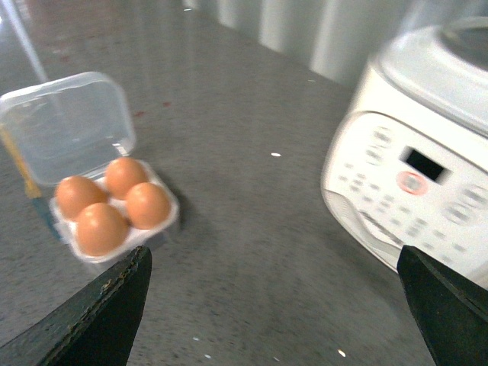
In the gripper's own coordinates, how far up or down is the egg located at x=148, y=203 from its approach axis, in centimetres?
down: 8.3 centimetres
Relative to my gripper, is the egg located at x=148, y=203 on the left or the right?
left
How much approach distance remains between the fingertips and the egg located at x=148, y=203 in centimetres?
15.7 centimetres
